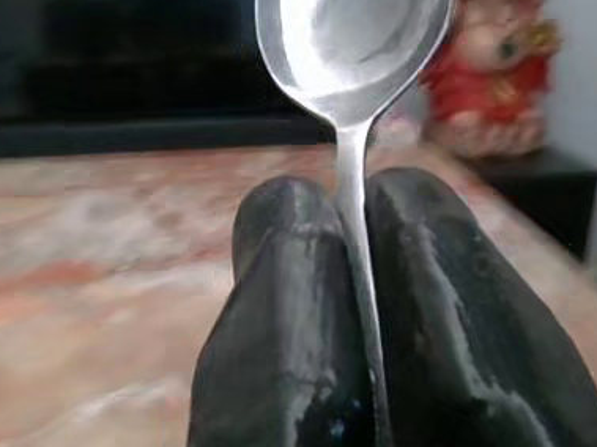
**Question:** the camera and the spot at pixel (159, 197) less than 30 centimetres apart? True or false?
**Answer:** False

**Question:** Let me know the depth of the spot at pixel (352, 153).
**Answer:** 11.4 centimetres

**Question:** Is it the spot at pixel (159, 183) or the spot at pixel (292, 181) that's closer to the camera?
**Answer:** The spot at pixel (292, 181)

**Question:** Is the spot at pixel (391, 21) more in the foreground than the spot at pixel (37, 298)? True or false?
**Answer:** True

